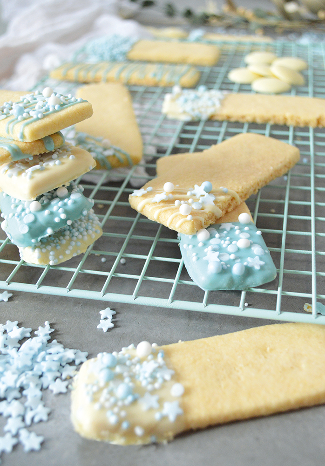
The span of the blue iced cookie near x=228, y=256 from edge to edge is 1.5 in.
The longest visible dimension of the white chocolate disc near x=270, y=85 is 1.0 in.
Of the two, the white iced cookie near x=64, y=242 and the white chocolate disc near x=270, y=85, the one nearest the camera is the white iced cookie.
